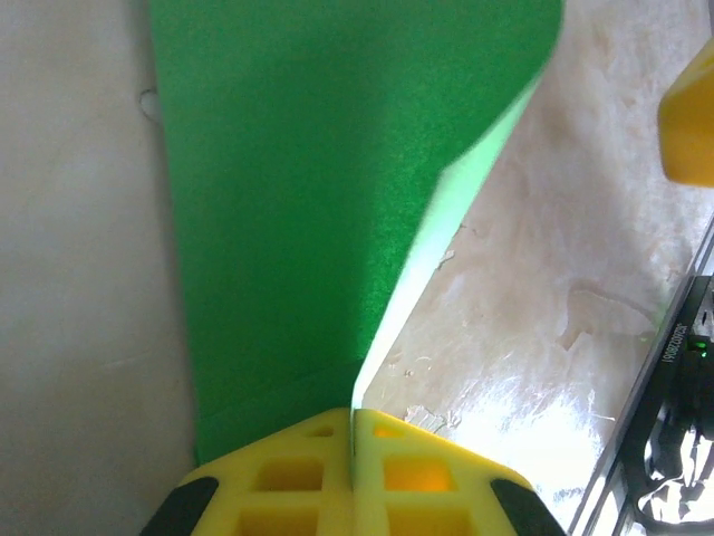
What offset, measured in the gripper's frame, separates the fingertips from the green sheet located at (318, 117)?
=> Your fingertips get to the green sheet located at (318, 117) if you move the hand 0.8 cm to the left, 6.0 cm up and 3.1 cm forward.
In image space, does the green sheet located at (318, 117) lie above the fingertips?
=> Yes.
